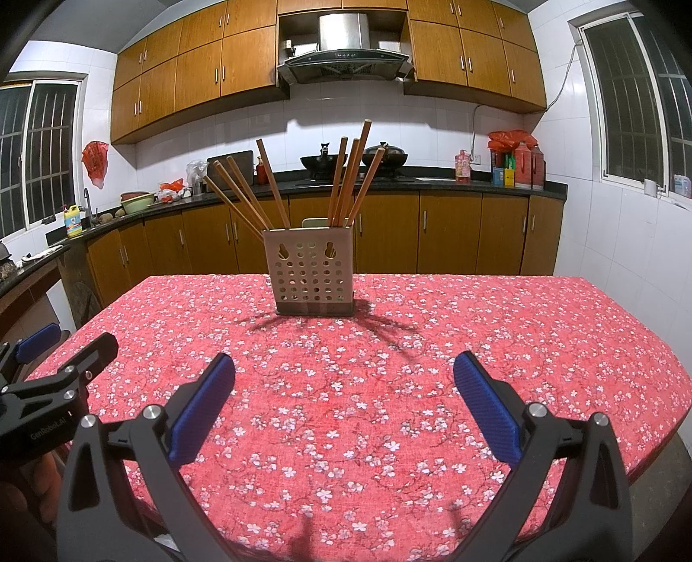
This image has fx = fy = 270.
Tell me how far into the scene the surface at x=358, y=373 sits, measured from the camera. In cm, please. 29.9 cm
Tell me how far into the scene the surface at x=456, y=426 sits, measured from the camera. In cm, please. 21.7 cm
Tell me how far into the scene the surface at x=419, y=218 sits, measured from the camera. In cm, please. 149.6 cm
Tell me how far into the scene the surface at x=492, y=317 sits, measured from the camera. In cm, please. 39.2 cm
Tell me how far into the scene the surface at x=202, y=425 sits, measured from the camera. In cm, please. 7.2 cm
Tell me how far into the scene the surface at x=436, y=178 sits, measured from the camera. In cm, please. 186.7 cm
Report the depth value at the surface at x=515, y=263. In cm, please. 159.0 cm
